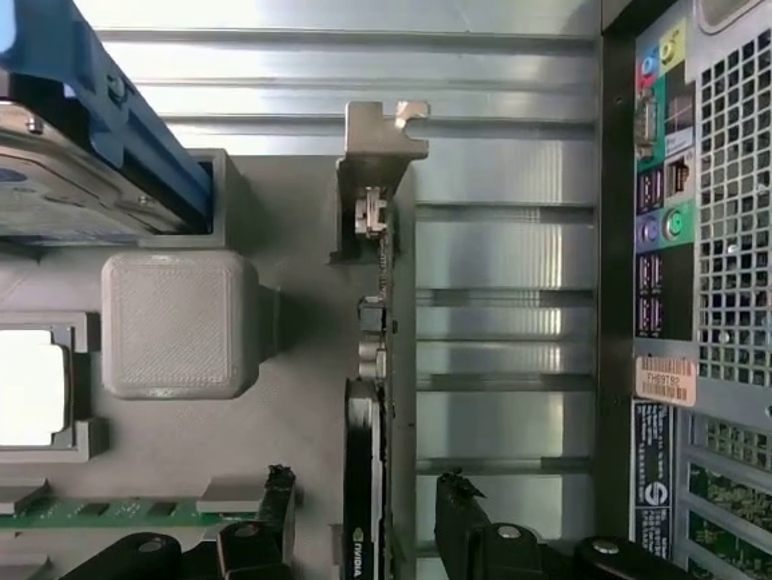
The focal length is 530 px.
1. How wide should I open the fingers to get around the grey block at 182,333 in inches? Spell it out.
One inch
